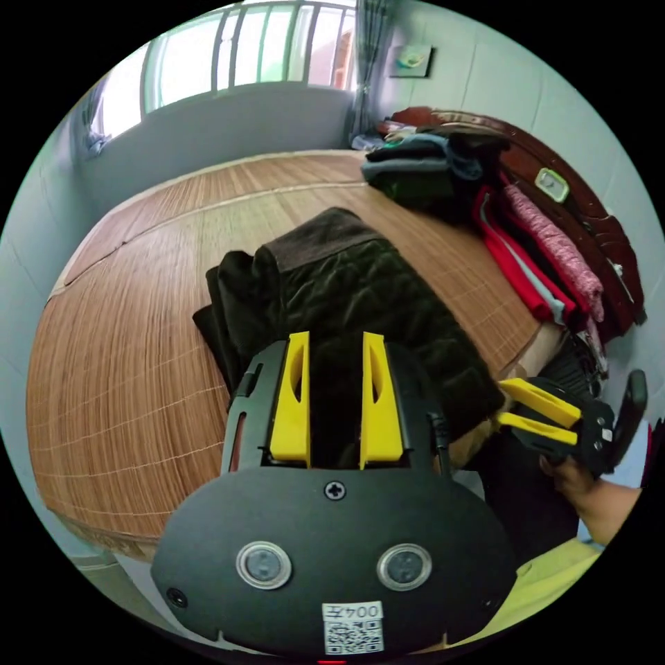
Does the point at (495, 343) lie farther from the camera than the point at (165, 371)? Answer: yes
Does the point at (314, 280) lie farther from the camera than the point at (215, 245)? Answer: no
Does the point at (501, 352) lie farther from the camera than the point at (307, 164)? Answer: no
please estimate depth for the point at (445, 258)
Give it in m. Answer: 0.608 m
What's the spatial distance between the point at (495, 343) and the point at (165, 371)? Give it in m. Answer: 0.810 m
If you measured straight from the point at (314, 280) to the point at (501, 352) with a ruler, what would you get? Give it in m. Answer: 0.524 m
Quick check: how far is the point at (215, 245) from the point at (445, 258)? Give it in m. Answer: 0.785 m
